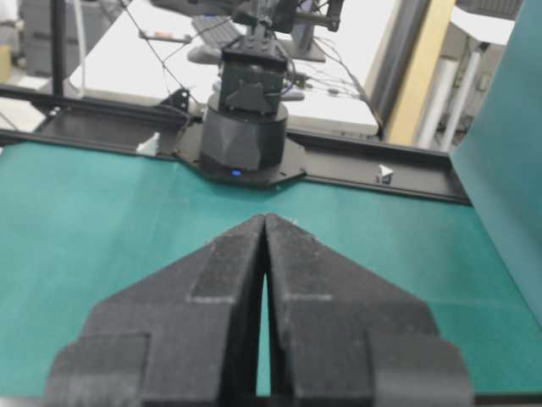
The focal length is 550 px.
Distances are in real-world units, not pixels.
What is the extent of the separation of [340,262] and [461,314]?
54.5cm

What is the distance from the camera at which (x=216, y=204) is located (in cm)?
71.3

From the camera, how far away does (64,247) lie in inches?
23.32

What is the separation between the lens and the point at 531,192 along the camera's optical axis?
26.62 inches

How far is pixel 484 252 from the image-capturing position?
0.722 meters

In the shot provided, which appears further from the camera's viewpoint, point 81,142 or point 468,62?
point 468,62

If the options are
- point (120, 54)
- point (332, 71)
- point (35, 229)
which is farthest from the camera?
point (332, 71)

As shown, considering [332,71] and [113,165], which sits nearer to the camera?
[113,165]

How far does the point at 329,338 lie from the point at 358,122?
39.31 inches

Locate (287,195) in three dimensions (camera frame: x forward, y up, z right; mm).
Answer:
(761, 23, 28)

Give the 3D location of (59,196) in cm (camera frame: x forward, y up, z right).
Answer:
(66.9, 1.9, -25.2)

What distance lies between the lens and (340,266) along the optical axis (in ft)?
0.356

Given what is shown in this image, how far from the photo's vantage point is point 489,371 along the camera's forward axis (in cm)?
54.1

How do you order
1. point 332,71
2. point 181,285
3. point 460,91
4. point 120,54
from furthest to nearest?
point 460,91 → point 332,71 → point 120,54 → point 181,285

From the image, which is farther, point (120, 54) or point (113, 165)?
point (120, 54)

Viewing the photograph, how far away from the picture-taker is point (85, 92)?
962mm

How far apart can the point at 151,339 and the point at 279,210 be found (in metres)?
0.647

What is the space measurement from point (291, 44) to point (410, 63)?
589 mm

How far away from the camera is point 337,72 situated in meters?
1.278

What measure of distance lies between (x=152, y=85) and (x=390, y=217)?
52.8cm

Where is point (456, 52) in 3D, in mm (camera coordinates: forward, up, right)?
(1830, 530, 629)

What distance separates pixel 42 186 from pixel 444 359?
2.217 ft

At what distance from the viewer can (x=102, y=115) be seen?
87.4 cm
